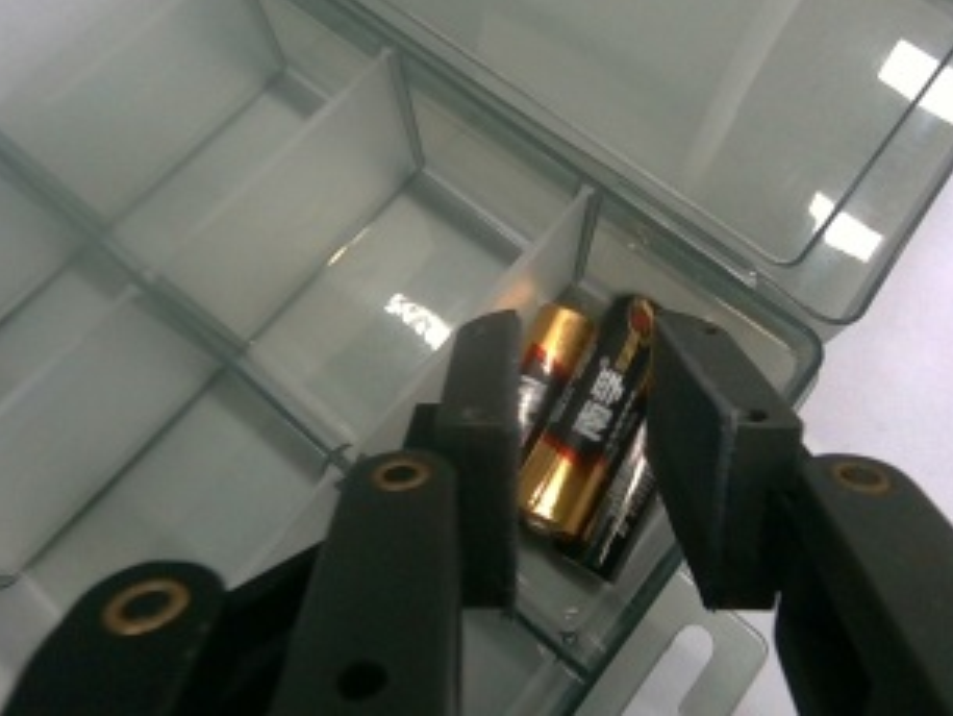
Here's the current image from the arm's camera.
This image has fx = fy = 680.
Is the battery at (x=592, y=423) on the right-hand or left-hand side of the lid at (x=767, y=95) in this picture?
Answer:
left
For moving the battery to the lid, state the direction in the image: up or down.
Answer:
up
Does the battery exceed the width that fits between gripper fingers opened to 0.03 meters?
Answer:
no
